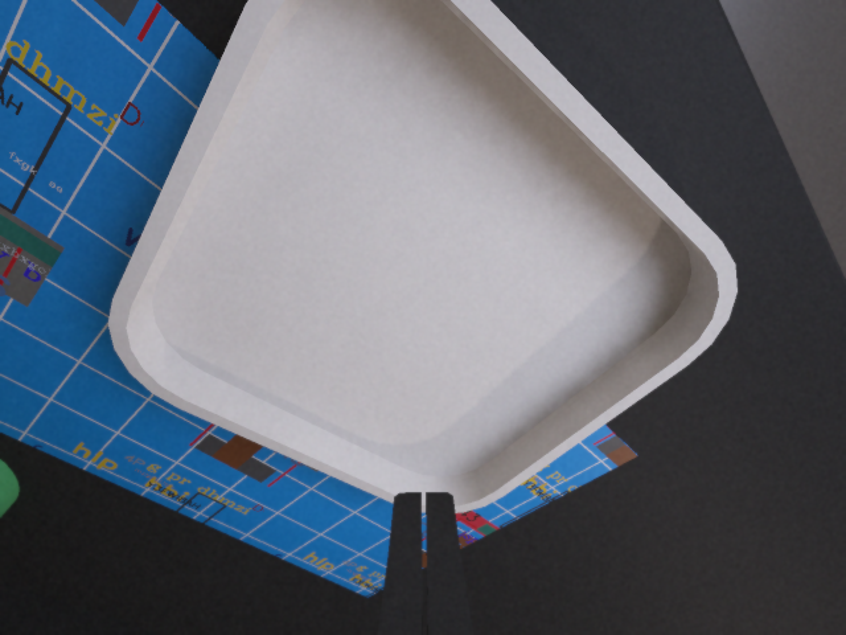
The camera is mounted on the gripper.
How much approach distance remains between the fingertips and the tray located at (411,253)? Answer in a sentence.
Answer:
Along where the gripper points, the separation between its tips and the tray located at (411,253) is 107 millimeters.
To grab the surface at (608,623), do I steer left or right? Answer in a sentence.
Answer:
Measured against the claw, the surface at (608,623) lies right.
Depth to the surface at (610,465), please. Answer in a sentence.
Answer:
The depth at the surface at (610,465) is 272 millimeters.
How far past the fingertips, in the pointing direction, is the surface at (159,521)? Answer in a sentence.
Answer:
Along the gripper's pointing direction, the surface at (159,521) lies ahead of the fingertips by 113 millimeters.
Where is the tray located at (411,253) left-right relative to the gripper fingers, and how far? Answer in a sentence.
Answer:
To be in line with the tray located at (411,253), the fingertips should slide 4 millimeters left.
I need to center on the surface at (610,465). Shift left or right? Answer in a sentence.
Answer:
The lateral correction needed for the surface at (610,465) is to the right.
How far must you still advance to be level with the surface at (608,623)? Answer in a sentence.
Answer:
Projected onto the approach axis, the distance from the fingertips to the surface at (608,623) comes to 117 millimeters.
